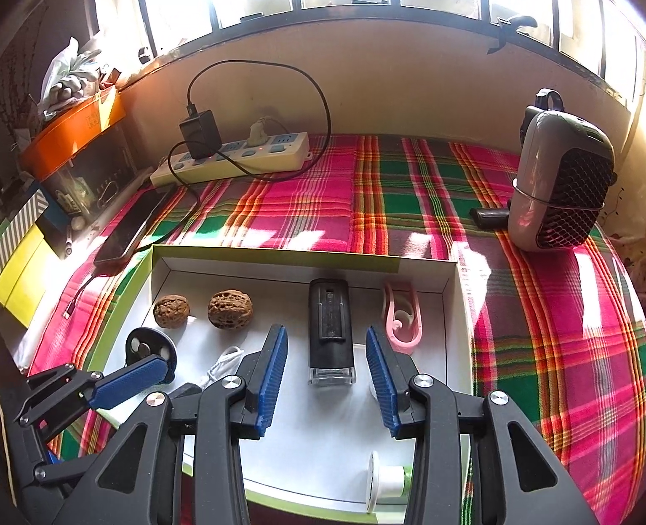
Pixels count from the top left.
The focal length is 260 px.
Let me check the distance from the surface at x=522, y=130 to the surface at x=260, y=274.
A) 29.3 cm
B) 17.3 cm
A
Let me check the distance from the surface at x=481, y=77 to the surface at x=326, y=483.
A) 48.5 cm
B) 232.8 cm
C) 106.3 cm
A
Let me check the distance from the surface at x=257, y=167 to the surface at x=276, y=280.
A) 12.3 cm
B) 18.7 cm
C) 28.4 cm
B
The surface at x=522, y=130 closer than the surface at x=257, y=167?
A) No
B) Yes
B
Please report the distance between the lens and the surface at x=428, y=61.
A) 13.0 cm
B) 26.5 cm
B
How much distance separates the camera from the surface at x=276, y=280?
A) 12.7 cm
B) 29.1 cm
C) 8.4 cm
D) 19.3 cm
D
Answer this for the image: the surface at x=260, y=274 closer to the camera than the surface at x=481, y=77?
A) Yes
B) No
A
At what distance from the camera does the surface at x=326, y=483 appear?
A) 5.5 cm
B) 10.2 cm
B
